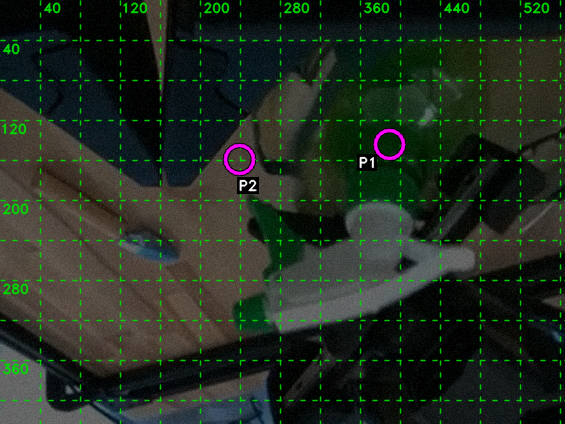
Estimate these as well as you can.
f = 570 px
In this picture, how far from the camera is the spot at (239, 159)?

46.2 centimetres.

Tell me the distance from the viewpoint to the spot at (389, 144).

26.5 centimetres.

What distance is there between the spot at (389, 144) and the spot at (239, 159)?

21.4 centimetres.

